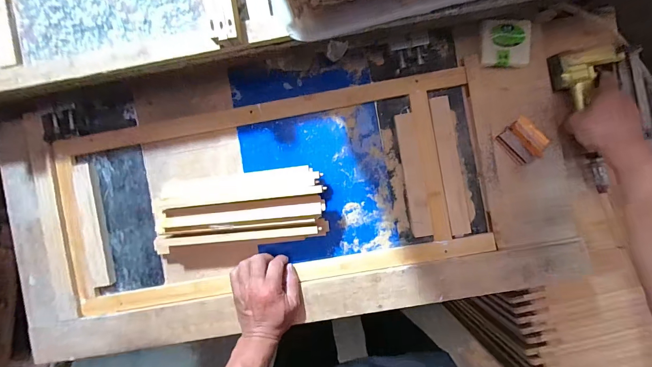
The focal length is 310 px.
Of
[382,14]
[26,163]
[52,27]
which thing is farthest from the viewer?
[26,163]

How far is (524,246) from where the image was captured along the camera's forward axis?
0.485 m

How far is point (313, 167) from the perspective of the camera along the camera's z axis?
522 mm

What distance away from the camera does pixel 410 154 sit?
1.657ft

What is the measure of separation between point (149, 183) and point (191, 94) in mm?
169

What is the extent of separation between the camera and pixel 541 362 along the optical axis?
606 mm

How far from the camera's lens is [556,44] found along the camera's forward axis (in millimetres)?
490

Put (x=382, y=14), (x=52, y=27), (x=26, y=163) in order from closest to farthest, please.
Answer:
(x=382, y=14)
(x=52, y=27)
(x=26, y=163)

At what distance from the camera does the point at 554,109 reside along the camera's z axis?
1.598 feet

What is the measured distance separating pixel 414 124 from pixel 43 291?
0.676m

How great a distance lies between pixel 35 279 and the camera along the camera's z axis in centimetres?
54.5

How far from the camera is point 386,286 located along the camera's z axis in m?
0.500

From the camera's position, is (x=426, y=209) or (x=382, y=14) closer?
(x=382, y=14)

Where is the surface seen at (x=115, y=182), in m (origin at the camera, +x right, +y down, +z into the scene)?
(-0.364, -0.003, 0.554)

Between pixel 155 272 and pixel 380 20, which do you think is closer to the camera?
pixel 380 20

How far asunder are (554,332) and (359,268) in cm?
42.3

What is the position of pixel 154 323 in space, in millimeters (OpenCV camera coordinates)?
(-280, 228, 524)

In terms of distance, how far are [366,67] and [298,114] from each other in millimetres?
138

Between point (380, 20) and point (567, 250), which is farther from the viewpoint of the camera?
point (567, 250)

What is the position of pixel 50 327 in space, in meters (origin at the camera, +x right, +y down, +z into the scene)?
(-0.453, 0.238, 0.535)

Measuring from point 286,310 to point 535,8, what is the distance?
0.609 m

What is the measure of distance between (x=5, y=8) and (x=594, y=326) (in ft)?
3.558

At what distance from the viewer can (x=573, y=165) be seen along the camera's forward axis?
52.0cm
